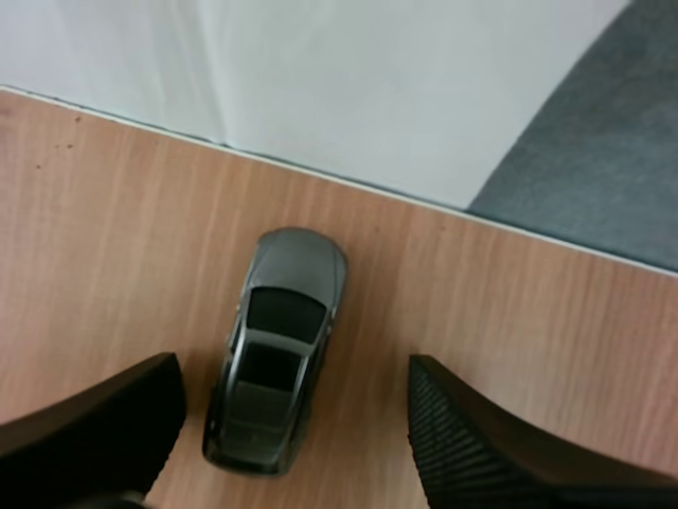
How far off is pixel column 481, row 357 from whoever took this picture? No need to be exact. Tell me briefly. From the lens, pixel column 481, row 357 is about 12 centimetres away.
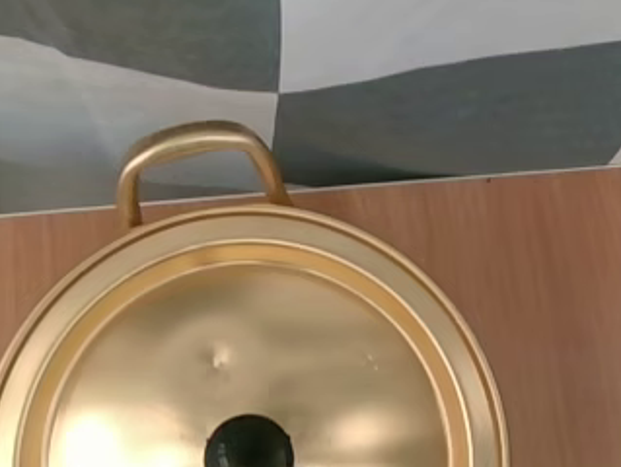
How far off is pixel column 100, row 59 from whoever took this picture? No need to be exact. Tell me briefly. From the lens, pixel column 100, row 59 is about 26 centimetres away.
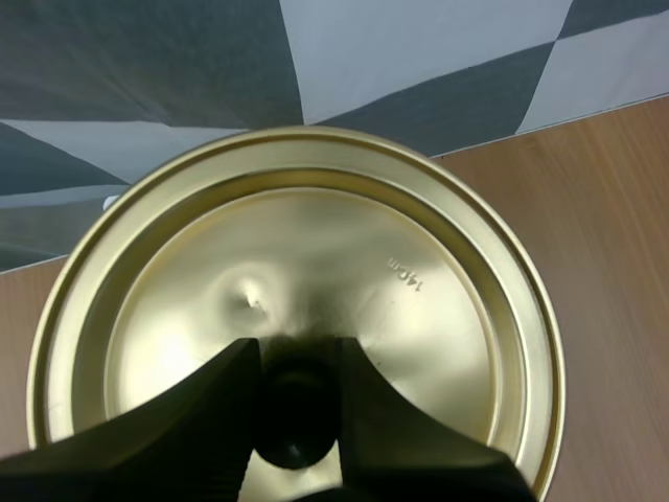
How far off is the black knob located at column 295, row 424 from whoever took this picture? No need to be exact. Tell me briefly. From the lens, the black knob located at column 295, row 424 is about 11 centimetres away.
